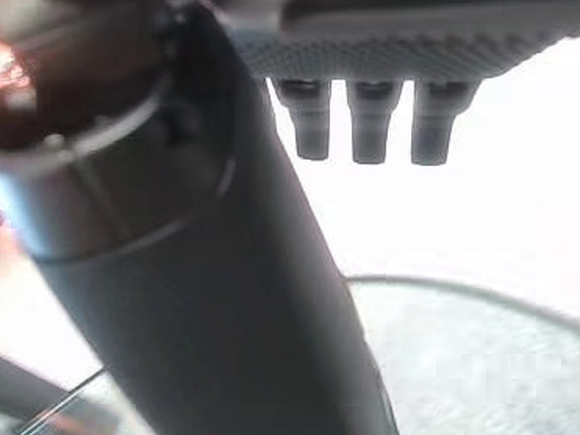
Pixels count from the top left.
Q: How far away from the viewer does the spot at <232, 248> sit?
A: 6 centimeters
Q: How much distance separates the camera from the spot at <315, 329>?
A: 7 centimeters
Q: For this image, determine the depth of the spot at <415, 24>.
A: 6 centimeters
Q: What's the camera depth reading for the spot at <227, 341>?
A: 7 centimeters
